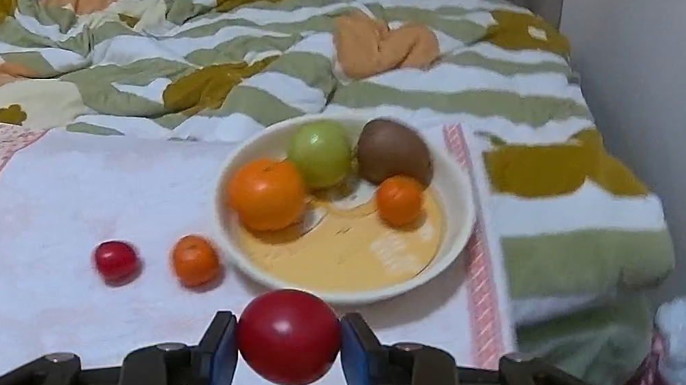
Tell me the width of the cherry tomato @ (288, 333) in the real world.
2.9 centimetres
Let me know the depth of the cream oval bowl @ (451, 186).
39.6 centimetres
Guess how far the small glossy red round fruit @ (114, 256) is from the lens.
36.1 centimetres
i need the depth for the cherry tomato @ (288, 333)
13.4 centimetres
